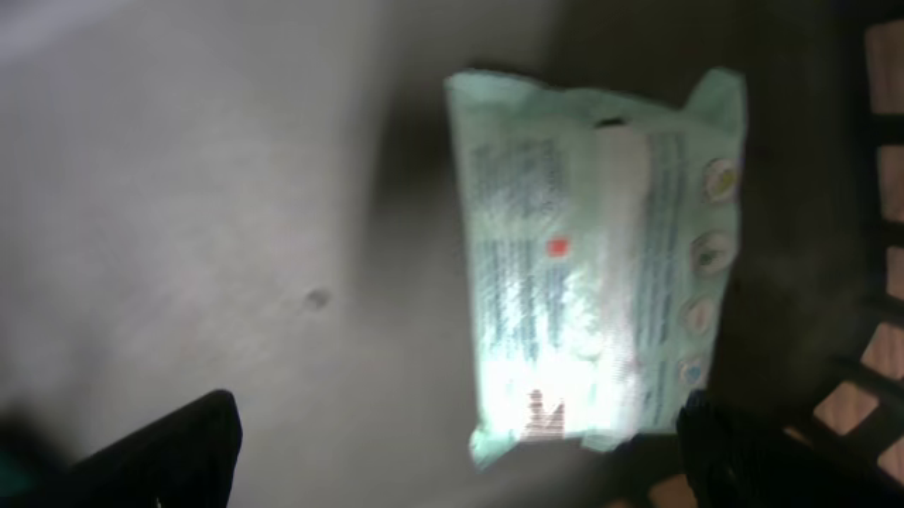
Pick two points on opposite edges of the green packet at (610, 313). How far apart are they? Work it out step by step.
Actual size ≈ 10.9 cm
Edge pixels: (596, 90), (619, 442)
Apparent size = √((619 − 596)² + (442 − 90)²) = 353 px
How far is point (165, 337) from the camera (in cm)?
15.0
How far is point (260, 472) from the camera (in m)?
0.17
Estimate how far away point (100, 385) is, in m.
0.15
